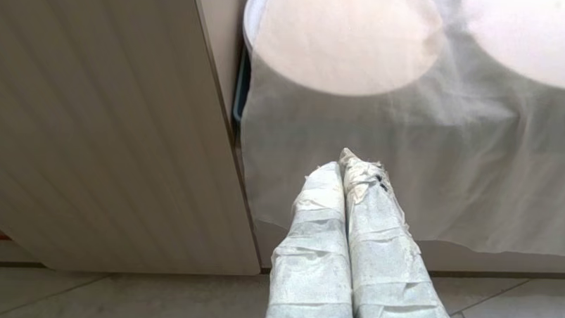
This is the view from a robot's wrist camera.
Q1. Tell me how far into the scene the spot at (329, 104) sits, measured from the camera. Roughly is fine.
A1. 50 cm

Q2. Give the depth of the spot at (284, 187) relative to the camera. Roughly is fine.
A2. 59 cm

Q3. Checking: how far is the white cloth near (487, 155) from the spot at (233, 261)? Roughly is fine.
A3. 46 cm

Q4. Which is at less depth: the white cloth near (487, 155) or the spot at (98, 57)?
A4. the spot at (98, 57)

